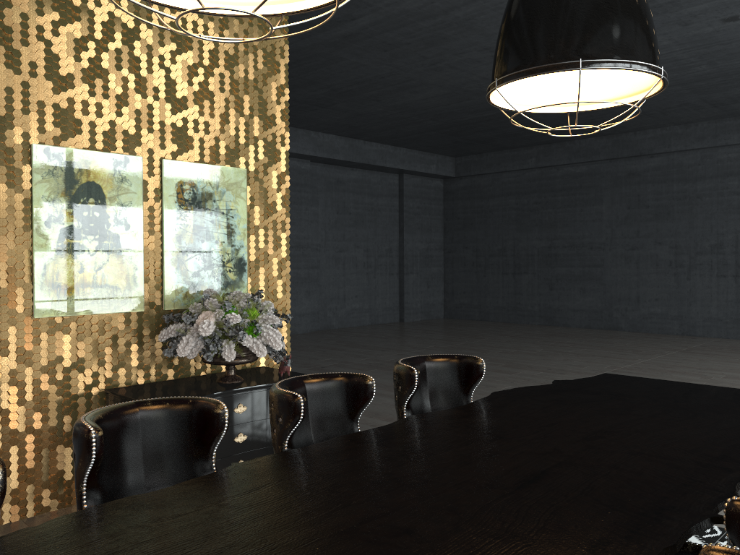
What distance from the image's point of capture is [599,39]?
2.02 meters

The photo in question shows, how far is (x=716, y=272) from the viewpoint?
1283cm

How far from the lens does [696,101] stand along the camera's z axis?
1118cm

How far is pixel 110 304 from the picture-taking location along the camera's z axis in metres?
4.28

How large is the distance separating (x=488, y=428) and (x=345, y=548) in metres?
1.15

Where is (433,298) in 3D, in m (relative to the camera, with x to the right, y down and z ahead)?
(1.73, 0.73, 17.34)

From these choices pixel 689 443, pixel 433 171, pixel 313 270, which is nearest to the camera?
pixel 689 443

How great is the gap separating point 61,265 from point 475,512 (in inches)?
131

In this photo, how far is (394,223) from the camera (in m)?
16.4

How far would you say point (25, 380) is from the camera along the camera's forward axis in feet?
12.9

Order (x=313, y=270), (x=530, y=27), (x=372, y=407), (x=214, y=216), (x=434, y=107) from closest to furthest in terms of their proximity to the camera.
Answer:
(x=530, y=27), (x=214, y=216), (x=372, y=407), (x=434, y=107), (x=313, y=270)

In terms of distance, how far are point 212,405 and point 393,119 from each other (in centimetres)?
1091

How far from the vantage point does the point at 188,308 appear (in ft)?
14.3

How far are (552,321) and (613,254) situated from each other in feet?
7.17

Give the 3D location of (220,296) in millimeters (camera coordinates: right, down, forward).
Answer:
(-1054, 180, 4504)

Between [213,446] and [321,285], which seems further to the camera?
[321,285]

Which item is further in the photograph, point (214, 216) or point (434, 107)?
point (434, 107)

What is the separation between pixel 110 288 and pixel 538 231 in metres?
12.8

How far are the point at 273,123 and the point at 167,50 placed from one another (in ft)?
3.31

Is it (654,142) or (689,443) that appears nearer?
(689,443)

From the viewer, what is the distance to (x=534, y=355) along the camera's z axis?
1065 cm

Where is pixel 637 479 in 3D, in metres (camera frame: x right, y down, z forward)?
(0.79, 0.62, 1.89)

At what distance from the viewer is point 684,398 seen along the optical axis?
2998 millimetres
